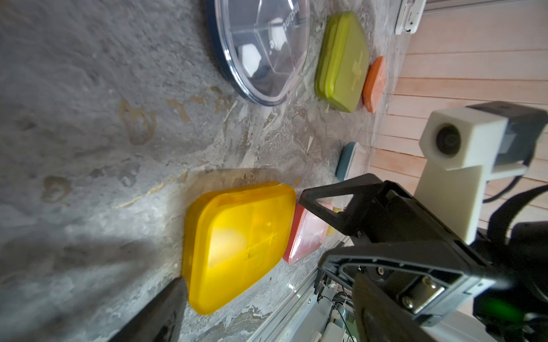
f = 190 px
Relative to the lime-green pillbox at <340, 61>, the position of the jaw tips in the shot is lower.
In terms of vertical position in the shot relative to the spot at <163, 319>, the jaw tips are further up.
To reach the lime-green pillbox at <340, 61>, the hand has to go right.
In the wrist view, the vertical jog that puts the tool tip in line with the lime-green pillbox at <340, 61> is 3.7 inches up.
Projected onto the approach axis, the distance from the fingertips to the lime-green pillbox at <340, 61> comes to 5.3 inches.
